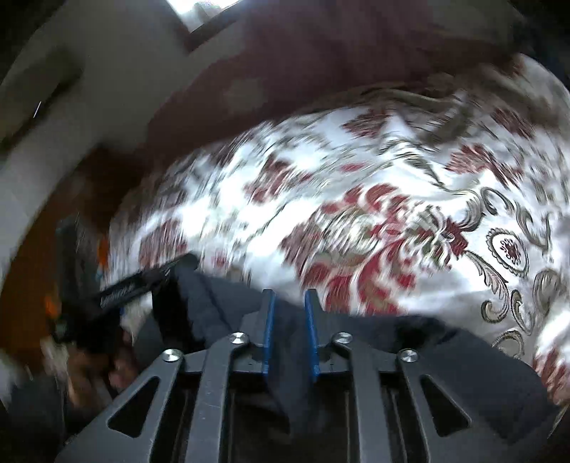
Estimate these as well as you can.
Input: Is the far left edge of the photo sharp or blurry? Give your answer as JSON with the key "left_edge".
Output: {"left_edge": "blurry"}
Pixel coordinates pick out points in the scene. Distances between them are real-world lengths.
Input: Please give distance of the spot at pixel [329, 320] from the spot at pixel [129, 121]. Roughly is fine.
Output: approximately 57 inches
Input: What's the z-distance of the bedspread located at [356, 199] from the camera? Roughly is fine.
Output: approximately 9 inches
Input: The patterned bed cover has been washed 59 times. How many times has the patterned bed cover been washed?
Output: 59 times
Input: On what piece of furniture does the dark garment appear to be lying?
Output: a bed
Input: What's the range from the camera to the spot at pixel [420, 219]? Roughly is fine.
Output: approximately 7 inches
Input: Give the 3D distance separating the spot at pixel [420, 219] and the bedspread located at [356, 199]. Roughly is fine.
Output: approximately 3 inches
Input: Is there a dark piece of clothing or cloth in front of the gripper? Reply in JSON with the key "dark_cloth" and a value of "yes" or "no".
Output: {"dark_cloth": "yes"}
